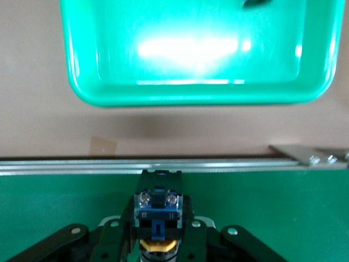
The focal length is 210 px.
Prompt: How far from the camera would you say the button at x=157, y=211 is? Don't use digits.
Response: Twelve centimetres

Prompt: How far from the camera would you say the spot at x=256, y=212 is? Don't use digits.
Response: Eighteen centimetres

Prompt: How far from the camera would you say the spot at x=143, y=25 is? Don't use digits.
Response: Twenty-one centimetres

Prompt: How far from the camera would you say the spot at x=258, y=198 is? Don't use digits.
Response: Seventeen centimetres

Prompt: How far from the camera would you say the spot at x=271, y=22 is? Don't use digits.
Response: Twenty-one centimetres

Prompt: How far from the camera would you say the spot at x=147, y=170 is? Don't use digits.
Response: Fifteen centimetres

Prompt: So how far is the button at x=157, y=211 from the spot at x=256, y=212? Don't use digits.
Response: Ten centimetres

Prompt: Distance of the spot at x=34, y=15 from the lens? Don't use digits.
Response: Twenty-one centimetres

